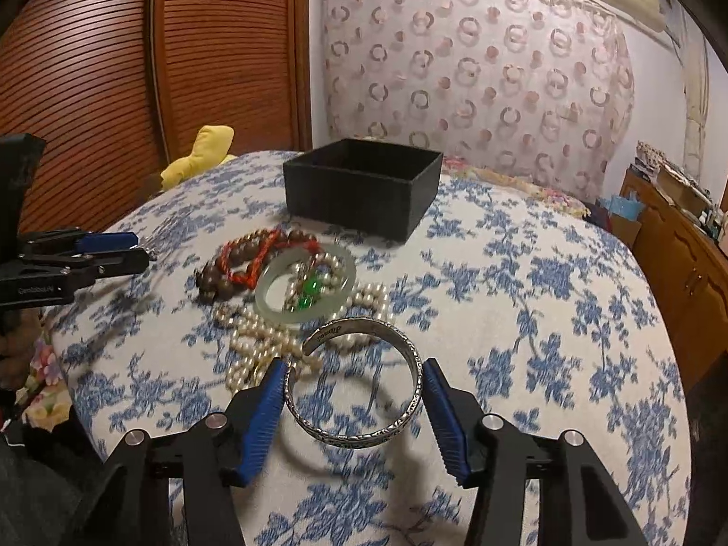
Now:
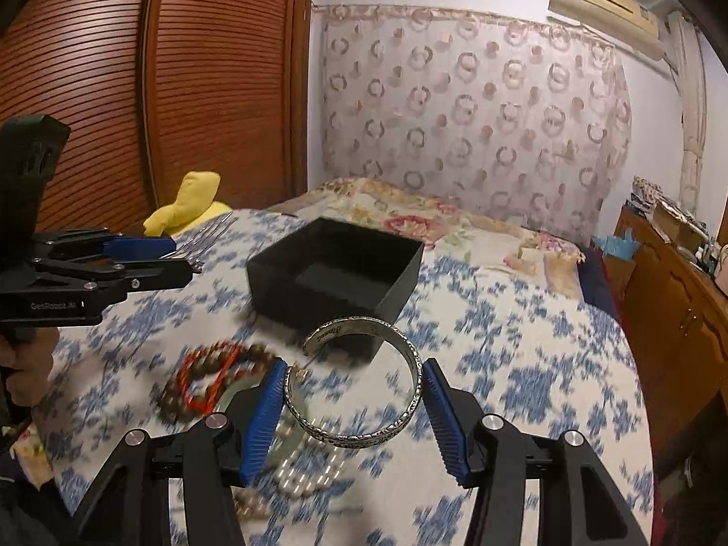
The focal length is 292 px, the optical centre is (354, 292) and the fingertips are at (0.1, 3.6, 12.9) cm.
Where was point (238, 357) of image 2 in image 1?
[278, 240]
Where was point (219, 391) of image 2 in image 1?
[262, 266]
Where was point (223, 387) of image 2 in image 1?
[265, 262]
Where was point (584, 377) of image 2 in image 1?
[599, 274]
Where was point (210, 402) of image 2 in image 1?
[253, 275]
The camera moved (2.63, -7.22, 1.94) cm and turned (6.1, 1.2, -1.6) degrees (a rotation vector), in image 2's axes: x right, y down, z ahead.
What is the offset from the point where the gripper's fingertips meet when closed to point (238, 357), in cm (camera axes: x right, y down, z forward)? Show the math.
In image 1: (278, 240)
Lens distortion: too large to triangulate
Estimated depth ≈ 22.4 cm
Right of the camera ≈ -9.6 cm
Down from the camera ≈ 5.4 cm
From the fingertips = (right, down, depth) - fingertips = (-9.6, 5.4, 22.4) - (0.1, 3.6, 12.9) = (-9.7, 1.8, 9.5) cm
Would the fingertips close on that exact spot? no
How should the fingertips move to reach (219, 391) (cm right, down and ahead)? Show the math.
In image 1: (262, 266)
Lens distortion: too large to triangulate
Estimated depth ≈ 18.8 cm
Right of the camera ≈ -9.9 cm
Down from the camera ≈ 7.2 cm
From the fingertips = (right, down, depth) - fingertips = (-9.9, 7.2, 18.8) - (0.1, 3.6, 12.9) = (-10.0, 3.6, 5.9) cm
Would the fingertips close on that exact spot? no
